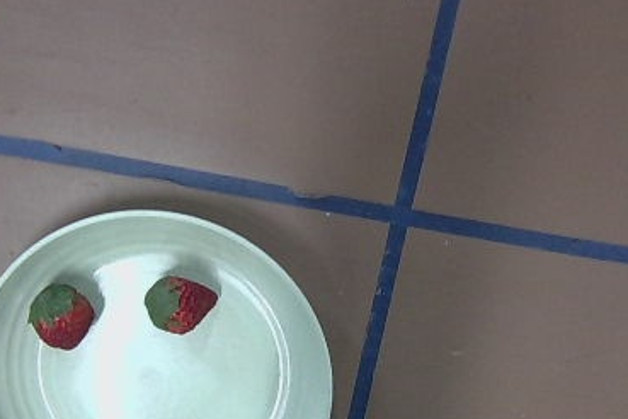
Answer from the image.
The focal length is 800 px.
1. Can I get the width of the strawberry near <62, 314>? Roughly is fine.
3 cm
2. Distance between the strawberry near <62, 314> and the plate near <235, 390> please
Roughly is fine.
11 cm
